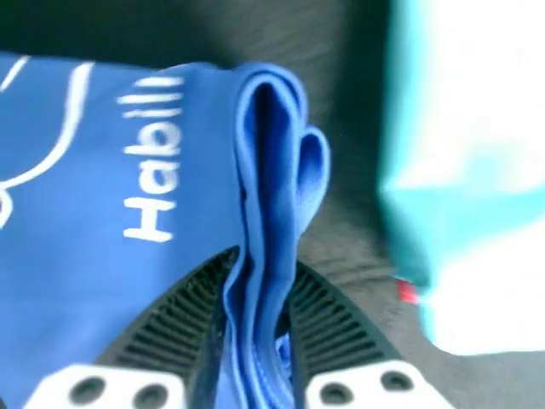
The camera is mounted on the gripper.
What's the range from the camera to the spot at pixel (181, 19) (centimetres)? ~15.7cm
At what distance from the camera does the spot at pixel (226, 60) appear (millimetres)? ~160mm
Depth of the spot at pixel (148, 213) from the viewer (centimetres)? ~16.8cm
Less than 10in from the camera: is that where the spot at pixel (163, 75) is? yes
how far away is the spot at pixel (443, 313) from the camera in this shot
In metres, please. ~0.121m
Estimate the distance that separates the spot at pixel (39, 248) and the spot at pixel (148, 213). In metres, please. ~0.054m
